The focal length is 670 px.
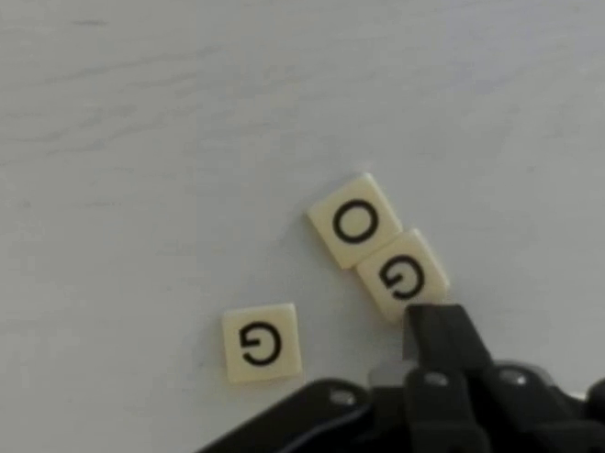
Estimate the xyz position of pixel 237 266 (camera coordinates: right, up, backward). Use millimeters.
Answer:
(-17, -10, -173)

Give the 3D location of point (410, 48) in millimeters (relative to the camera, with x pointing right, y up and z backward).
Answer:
(28, 45, -174)

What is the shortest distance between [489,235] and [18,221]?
12.0cm

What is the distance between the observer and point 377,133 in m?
0.174

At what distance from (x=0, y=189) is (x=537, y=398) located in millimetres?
133

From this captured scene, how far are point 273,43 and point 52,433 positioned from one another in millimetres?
114

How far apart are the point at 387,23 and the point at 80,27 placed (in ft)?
0.249

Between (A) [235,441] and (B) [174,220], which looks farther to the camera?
(B) [174,220]

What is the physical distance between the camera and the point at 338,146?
174 millimetres

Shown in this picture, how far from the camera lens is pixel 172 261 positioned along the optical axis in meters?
0.172

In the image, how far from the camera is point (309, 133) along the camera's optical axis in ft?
0.568

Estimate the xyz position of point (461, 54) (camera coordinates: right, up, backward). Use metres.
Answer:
(0.041, 0.044, -0.175)

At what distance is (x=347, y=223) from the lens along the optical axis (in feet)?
0.568

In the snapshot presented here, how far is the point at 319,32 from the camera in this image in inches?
6.79

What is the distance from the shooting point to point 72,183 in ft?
0.557

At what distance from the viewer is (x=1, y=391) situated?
0.171 meters

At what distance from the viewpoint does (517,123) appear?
176 mm

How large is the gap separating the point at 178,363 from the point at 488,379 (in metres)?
0.083

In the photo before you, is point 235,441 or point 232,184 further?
point 232,184

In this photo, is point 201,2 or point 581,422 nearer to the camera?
point 581,422

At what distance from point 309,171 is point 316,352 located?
47mm
